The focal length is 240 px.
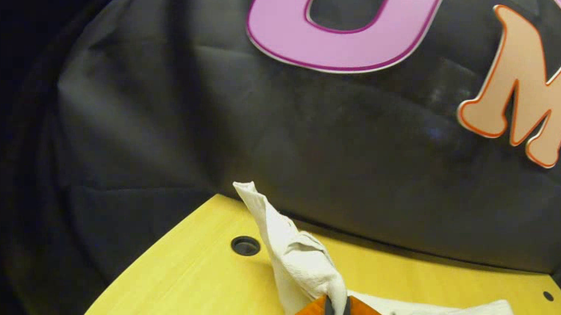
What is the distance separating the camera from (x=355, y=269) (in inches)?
14.16

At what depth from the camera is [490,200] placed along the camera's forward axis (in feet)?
0.96

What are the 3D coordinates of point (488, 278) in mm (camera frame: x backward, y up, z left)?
(-313, -311, -474)

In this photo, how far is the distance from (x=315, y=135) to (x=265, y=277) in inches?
10.42

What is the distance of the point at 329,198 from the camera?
0.40 meters

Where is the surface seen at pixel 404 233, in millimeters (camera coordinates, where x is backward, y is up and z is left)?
(-380, -164, -233)

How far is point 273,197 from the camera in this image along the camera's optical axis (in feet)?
1.45

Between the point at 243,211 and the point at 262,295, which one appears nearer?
the point at 262,295

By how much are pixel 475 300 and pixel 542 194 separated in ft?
0.96

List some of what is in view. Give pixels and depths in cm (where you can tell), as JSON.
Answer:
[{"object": "trousers", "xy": [305, 265], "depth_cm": 13.8}, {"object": "table", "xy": [180, 309], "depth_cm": 23.4}, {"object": "booth wall", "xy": [165, 125]}]

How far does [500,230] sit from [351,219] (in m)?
0.33

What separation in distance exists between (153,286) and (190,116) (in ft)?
1.09

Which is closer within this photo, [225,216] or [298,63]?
[298,63]

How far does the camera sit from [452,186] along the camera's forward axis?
31.4cm

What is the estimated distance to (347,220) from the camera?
408 mm

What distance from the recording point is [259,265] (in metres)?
0.34

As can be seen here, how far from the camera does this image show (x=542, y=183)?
0.23 m
